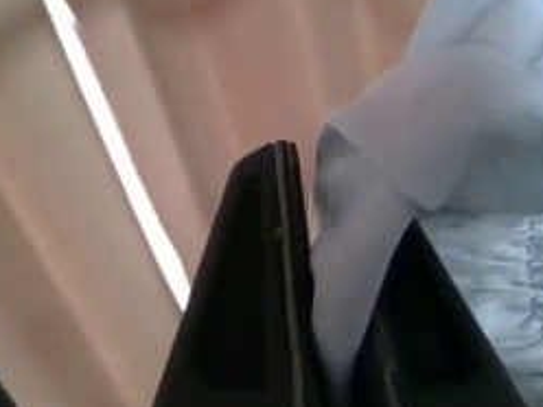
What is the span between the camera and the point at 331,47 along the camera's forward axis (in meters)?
0.705

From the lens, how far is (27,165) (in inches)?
26.25

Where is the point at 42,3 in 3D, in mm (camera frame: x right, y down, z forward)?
(-180, -158, 555)

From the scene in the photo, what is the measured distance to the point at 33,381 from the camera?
2.729 ft

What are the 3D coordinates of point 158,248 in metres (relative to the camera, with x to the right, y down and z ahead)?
(-0.119, 0.046, 0.746)

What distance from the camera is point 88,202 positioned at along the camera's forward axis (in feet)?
2.291

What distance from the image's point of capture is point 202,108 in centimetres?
68.5

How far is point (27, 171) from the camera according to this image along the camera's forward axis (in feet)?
2.207

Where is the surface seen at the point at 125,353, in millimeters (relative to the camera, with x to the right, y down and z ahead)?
(-177, 181, 861)

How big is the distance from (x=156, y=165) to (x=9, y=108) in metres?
0.140

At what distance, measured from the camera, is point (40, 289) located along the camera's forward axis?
76.9 cm

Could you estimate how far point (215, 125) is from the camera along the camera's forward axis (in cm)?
70.8

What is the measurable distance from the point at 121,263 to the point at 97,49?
257mm

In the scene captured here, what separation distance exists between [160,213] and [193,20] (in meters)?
0.195

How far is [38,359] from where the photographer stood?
819mm
